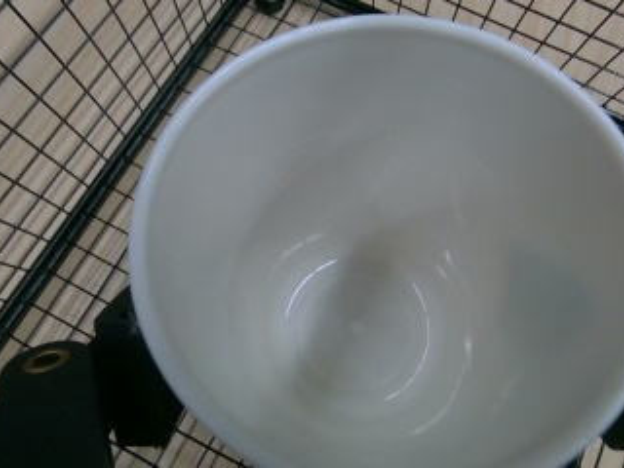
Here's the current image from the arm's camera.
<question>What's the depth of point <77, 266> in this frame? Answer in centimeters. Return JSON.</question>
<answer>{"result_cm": 17}</answer>
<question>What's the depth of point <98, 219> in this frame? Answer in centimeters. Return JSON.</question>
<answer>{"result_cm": 17}</answer>
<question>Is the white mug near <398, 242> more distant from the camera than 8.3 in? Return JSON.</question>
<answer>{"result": false}</answer>
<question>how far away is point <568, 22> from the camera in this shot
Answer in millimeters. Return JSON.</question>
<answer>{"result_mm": 205}</answer>
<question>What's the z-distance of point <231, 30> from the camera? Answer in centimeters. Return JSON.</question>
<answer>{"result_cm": 20}</answer>
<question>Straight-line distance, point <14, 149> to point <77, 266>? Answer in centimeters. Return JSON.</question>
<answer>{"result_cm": 6}</answer>
